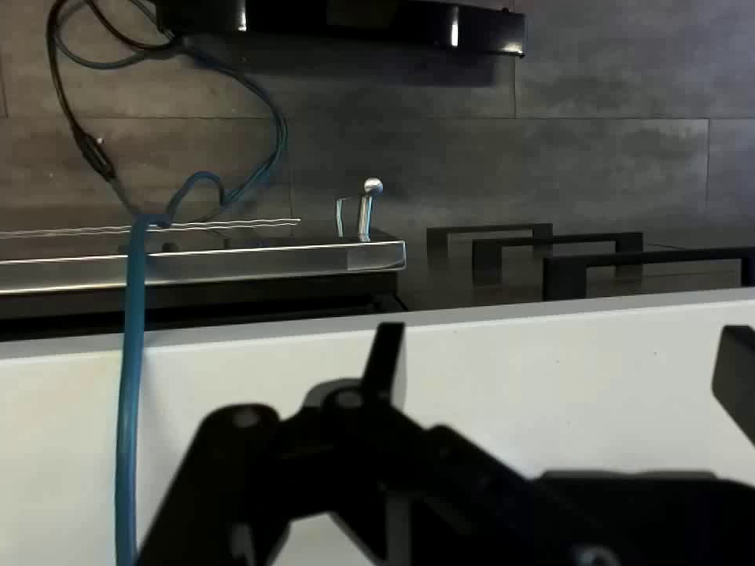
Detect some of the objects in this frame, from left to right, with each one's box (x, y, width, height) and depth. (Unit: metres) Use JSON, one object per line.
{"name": "black cable", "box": [46, 0, 70, 182], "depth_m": 1.157}
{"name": "blue cable", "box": [115, 214, 55, 352], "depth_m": 0.283}

